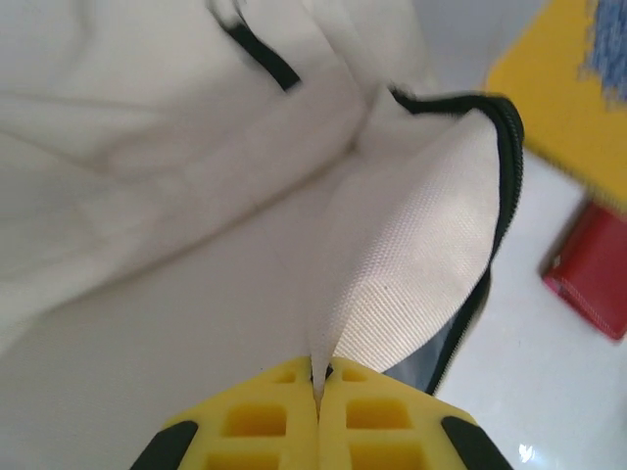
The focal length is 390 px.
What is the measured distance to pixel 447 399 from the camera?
245 mm

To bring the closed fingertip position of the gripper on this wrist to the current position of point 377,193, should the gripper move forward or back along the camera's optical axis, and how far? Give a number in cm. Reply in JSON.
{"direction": "forward", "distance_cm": 3.1}

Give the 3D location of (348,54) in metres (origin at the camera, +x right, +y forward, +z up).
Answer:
(0.020, 0.222, 0.104)

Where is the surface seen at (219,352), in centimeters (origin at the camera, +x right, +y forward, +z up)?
(-4.7, 19.3, -5.9)

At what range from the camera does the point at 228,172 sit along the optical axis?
196 millimetres

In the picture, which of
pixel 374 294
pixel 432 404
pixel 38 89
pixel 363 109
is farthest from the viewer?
pixel 363 109

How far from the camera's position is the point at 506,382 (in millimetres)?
259

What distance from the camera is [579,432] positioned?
10.97 inches

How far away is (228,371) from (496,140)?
0.16 m

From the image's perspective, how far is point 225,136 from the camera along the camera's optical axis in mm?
200

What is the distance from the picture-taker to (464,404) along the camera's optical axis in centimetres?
24.9

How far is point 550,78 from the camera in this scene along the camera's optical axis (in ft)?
0.53

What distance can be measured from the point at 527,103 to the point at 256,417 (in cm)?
16.3

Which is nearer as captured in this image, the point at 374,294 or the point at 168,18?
the point at 374,294

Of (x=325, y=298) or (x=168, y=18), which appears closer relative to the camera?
(x=325, y=298)

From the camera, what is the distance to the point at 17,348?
174 mm

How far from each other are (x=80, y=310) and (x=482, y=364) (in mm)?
239

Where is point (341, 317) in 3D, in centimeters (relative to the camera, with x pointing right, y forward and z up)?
(0.7, 9.6, -2.1)

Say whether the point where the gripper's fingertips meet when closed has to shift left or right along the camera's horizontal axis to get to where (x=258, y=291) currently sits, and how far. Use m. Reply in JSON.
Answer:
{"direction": "left", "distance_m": 0.030}

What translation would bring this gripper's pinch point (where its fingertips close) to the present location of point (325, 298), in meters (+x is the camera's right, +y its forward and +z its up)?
(0.002, 0.009, 0.018)

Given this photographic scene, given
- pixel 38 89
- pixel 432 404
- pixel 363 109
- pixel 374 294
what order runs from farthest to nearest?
pixel 363 109 > pixel 38 89 > pixel 374 294 > pixel 432 404

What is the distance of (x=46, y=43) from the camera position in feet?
0.54

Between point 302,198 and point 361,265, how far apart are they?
114 millimetres

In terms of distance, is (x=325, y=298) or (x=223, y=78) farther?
(x=223, y=78)

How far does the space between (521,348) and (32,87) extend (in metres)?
0.32

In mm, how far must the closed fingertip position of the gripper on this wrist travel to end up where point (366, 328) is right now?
17

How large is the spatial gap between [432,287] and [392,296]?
0.045 ft
